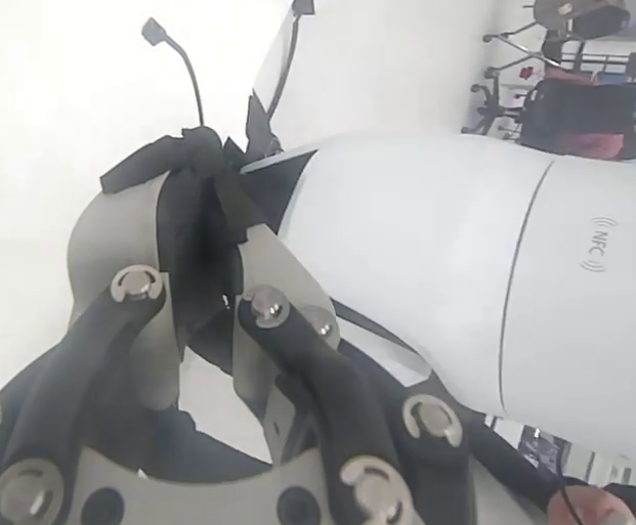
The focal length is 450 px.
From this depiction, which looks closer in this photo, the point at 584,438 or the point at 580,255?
the point at 580,255

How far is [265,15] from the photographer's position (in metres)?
0.368

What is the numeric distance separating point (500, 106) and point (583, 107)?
20.26 inches

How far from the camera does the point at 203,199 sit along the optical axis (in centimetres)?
12.2

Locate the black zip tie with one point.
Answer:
[156,30]

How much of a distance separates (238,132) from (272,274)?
31.6 centimetres

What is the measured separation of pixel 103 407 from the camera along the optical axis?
3.02 inches

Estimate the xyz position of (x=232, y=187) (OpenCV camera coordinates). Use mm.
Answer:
(-25, -21, 124)

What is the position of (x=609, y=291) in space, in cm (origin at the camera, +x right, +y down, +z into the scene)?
(16.8, 1.1, 33.4)

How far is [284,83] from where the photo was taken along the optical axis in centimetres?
161.9

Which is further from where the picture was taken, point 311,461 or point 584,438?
point 584,438

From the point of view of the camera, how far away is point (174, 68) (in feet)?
0.976

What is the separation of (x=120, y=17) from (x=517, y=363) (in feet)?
1.149

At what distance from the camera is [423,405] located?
0.087 meters

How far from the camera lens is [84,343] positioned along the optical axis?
8.0cm

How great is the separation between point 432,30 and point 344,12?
1.137 m

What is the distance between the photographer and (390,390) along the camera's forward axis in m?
0.088

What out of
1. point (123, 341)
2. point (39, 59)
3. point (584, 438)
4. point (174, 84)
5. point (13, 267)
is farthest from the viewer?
point (584, 438)
